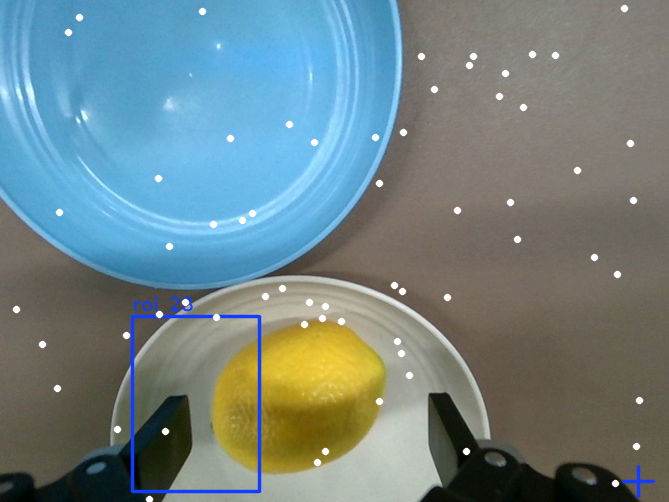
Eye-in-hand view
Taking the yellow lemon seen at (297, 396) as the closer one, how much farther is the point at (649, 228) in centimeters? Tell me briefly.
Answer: 4.2 centimeters farther.
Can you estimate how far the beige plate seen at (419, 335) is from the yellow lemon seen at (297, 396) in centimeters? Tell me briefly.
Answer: I get 7.1 centimeters.
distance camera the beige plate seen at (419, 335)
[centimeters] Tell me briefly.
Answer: Estimated at 20.3 centimeters.
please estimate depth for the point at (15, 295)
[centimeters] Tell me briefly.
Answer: It's about 22.6 centimeters away.
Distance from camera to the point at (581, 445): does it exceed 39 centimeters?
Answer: No
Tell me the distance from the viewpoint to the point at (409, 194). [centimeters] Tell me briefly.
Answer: It's about 20.8 centimeters away.
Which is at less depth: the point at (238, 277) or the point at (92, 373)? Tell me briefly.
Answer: Pretty sure it's the point at (238, 277).
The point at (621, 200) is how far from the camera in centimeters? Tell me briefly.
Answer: Looks like 20.6 centimeters.
